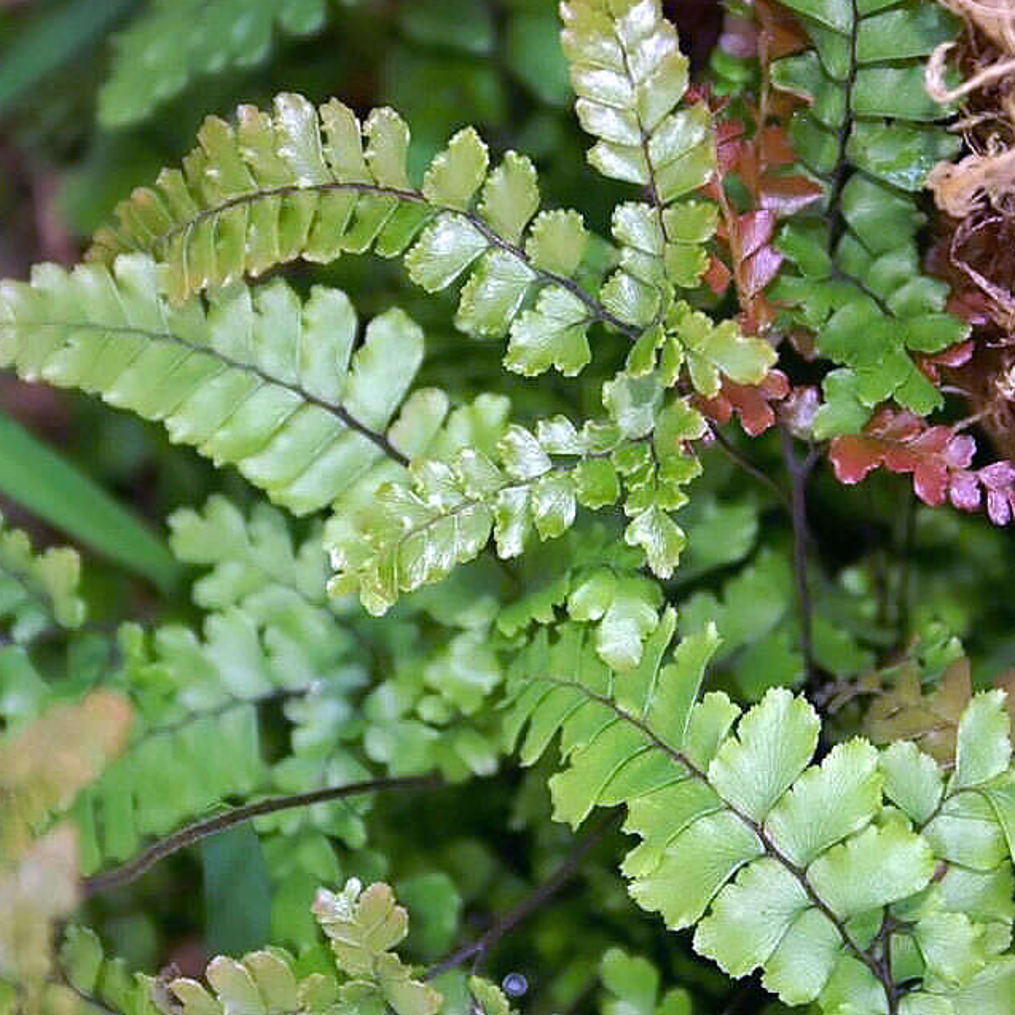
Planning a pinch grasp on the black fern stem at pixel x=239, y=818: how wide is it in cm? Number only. 0.2
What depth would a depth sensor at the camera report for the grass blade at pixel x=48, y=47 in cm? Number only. 50.1
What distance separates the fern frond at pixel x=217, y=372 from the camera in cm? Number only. 35.6
